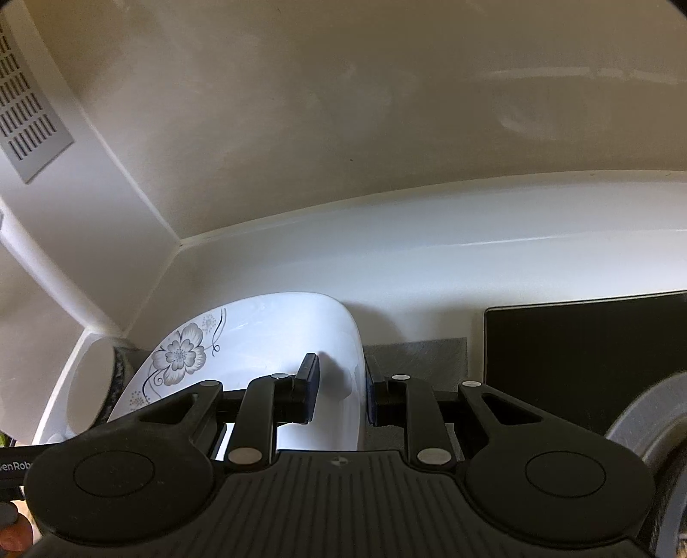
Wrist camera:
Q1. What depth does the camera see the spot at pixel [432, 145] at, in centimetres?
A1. roughly 25.3 cm

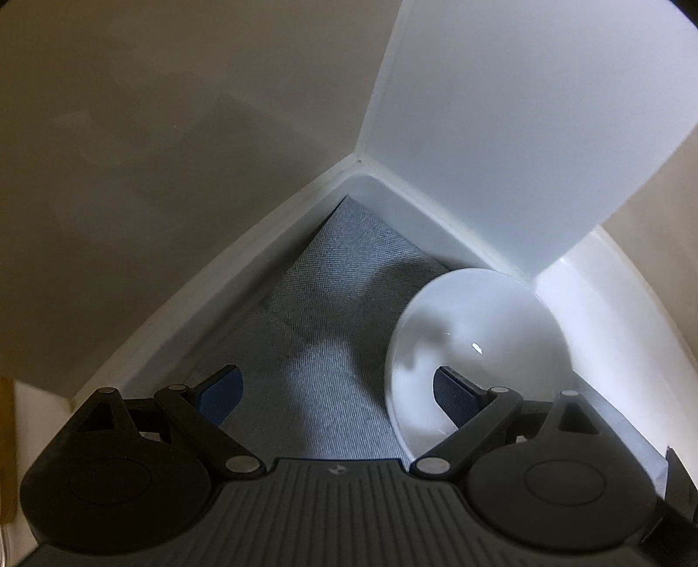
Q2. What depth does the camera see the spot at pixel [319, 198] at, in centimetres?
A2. roughly 20.7 cm

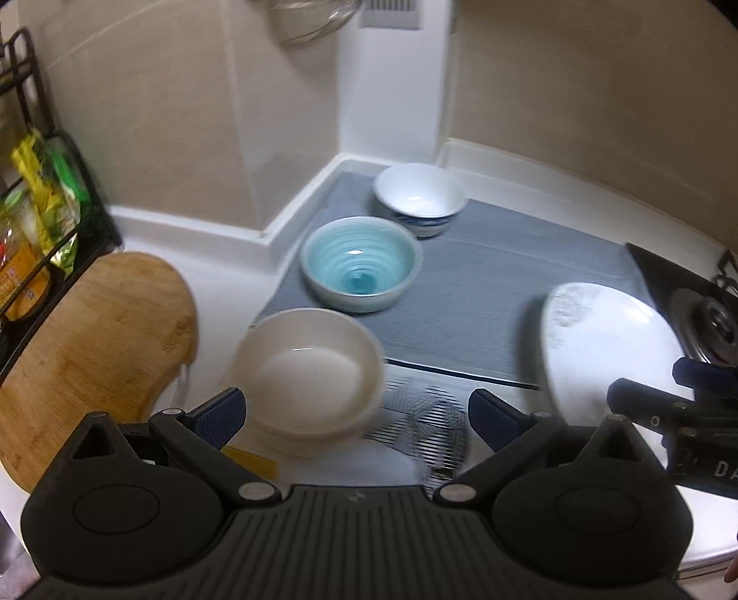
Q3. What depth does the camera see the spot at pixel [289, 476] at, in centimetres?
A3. roughly 27.9 cm

